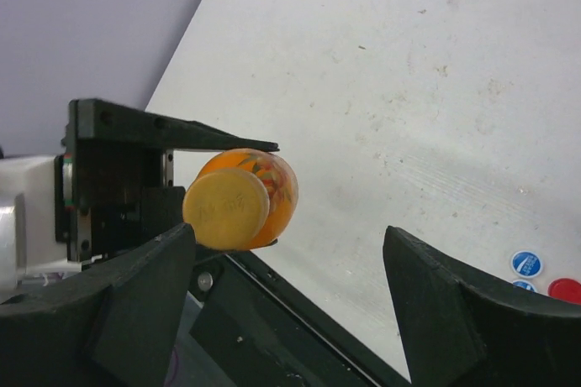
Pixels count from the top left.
To bring the tool in line with the orange juice bottle at 241,193, nudge it left.
To bring the tool in line with the red cap at 566,290, nudge it right.
In the pointing direction, the distance still to close between the jaws and the red cap at 566,290 is 7 centimetres.
